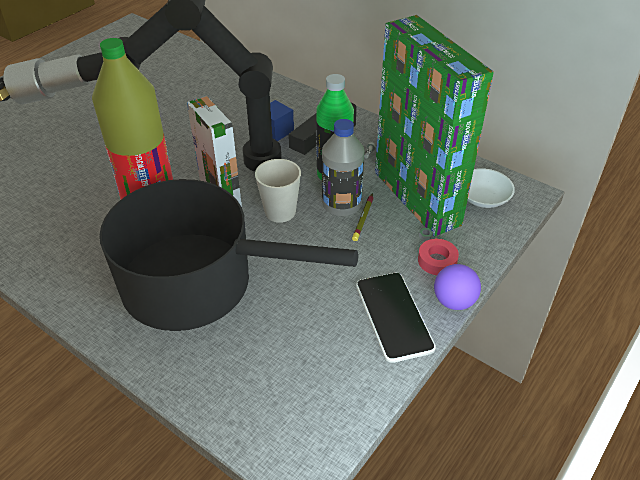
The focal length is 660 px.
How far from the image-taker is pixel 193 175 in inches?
46.66

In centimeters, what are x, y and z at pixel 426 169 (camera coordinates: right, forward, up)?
(16.4, 102.3, 10.8)

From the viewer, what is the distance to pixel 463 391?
6.087 ft

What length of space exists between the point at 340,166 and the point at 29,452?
1.244 metres

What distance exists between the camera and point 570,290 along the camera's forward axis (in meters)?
2.117

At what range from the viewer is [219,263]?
34.76 inches

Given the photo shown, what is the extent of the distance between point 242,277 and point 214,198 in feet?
0.441

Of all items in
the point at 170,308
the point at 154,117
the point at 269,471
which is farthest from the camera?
the point at 154,117

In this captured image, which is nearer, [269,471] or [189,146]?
[269,471]

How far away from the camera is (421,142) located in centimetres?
100.9

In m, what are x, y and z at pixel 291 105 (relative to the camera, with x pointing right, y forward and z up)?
(-0.058, 1.341, 0.271)

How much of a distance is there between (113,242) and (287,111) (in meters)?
0.438

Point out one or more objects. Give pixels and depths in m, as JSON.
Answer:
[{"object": "bowl", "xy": [490, 188], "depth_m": 1.152}]

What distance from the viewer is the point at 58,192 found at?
3.785ft

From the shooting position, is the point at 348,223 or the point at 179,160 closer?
the point at 348,223

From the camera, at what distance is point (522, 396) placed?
1.844 metres

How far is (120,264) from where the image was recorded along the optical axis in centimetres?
99.6

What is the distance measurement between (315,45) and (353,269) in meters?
0.789
